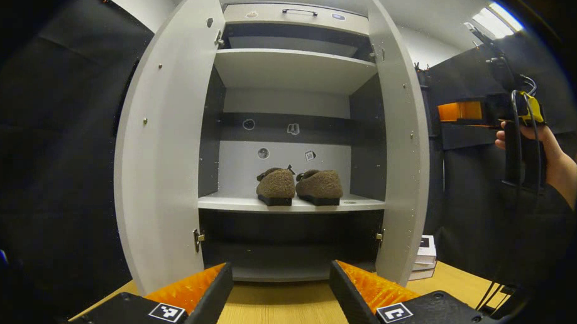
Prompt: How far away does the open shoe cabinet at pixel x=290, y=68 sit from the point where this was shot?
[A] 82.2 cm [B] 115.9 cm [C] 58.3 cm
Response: C

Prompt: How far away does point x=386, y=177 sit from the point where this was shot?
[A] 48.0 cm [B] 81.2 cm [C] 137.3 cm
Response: A

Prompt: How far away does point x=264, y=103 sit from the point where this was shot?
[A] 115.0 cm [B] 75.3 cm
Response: B

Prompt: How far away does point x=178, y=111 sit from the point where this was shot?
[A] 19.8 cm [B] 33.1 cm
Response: B

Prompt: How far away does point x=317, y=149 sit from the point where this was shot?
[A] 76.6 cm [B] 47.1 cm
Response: A

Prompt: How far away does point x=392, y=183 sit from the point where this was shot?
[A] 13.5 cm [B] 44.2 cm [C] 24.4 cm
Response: B

